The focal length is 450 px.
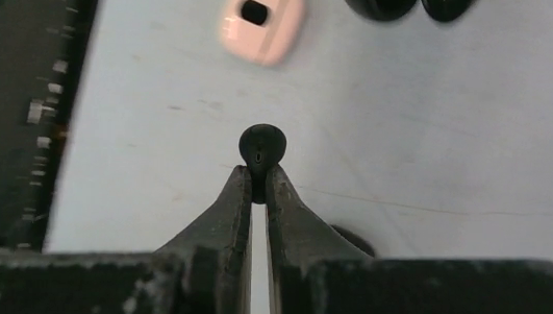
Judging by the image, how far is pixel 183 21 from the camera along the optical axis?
266mm

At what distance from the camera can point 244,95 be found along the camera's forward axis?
28.6cm

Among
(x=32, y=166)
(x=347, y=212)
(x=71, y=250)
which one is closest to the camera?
(x=32, y=166)

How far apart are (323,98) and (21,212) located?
0.20 meters

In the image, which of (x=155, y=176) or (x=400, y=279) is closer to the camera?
(x=400, y=279)

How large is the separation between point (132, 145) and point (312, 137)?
11.7 cm

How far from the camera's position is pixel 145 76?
0.27m

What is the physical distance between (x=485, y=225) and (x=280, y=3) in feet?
0.76

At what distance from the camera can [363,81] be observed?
300 mm

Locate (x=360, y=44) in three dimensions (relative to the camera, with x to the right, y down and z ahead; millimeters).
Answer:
(55, -74, 293)

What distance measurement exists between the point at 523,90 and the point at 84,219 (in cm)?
31.6

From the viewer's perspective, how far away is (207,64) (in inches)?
10.87

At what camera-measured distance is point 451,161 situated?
1.077 ft

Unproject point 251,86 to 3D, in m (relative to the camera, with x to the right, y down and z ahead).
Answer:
(-0.016, -0.046, 0.285)

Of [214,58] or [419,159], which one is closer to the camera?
[214,58]

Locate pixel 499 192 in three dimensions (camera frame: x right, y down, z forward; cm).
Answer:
(16.7, 2.6, 34.4)

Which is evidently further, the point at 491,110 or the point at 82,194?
the point at 491,110

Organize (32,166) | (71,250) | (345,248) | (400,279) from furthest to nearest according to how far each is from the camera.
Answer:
(71,250), (32,166), (345,248), (400,279)

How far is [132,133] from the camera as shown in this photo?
0.28 m

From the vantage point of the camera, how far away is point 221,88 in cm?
28.2

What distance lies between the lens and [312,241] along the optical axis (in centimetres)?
8.7

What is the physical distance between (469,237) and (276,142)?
0.26m

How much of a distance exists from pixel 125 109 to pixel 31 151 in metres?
0.06
